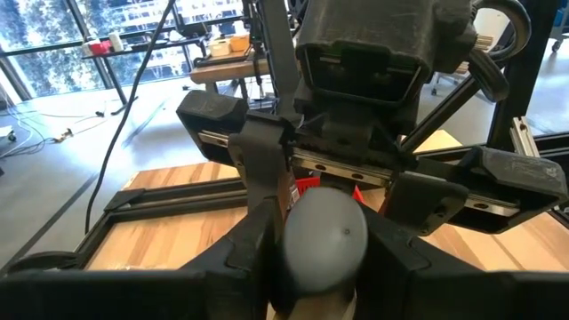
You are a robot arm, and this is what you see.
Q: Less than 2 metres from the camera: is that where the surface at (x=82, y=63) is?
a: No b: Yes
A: a
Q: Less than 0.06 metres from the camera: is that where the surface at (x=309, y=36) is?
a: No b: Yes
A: a
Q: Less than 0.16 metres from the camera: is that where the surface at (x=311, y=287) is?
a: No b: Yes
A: b
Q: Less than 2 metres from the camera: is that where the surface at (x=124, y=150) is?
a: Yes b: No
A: b
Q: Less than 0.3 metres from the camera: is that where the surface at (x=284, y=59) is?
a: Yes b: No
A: b
